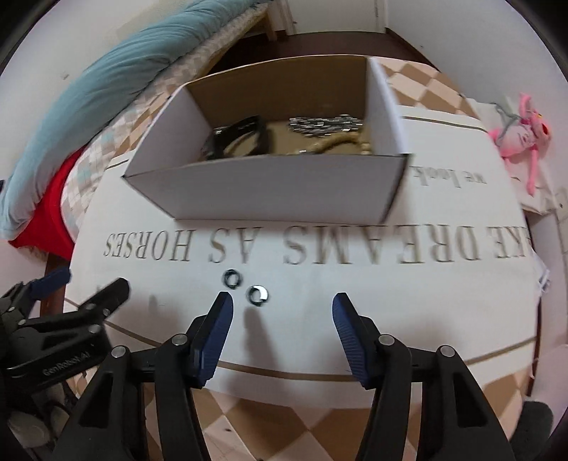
1. Distance from camera: which is greater, the surface at (299, 161) or the surface at (330, 202)? Use a full sentence.
Checking the surface at (299, 161) against the surface at (330, 202), the farther from the camera turns out to be the surface at (330, 202).
2. From the surface at (178, 282), how far is the surface at (362, 312)? Use a full sentence.
Measured in 3D, the distance from the surface at (178, 282) to the surface at (362, 312) is 14.0 cm.
3. How far does the camera sit from the surface at (178, 282)? Use a full sentence.
As far as I can tell, the surface at (178, 282) is 16.2 cm from the camera.
